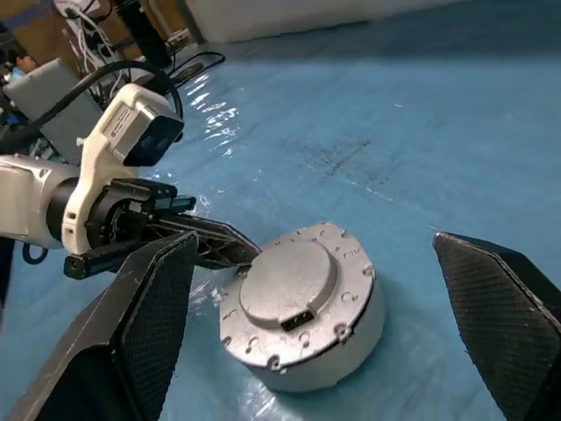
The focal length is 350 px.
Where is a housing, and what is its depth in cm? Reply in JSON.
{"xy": [302, 303], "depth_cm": 16.4}
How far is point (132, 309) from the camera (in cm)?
6.4
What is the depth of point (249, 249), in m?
0.21
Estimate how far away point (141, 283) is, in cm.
7.0
